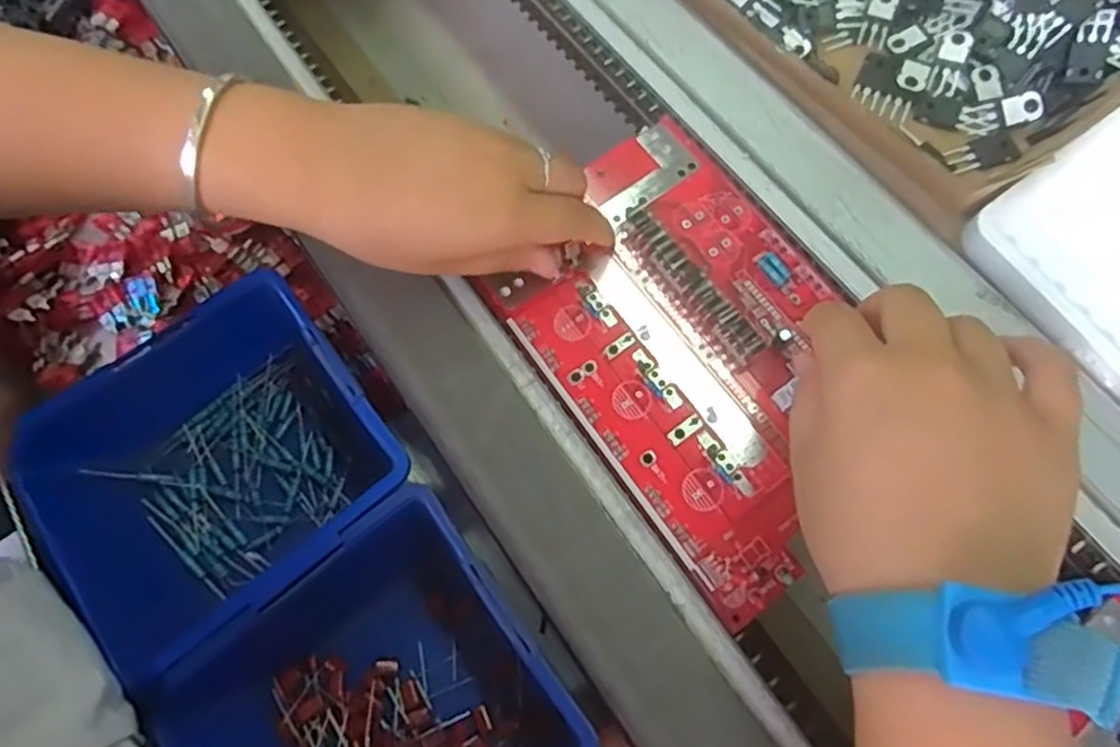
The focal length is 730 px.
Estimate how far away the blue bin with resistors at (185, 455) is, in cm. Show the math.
Edge pixels: (47, 569), (348, 368)
Actual span ≈ 15.3 cm
Span in the image = √((348 − 47)² + (569 − 368)²) = 362 px
Depth = focal length × actual span ÷ span in the image = 730 × 15.3 ÷ 362 = 30.9 cm
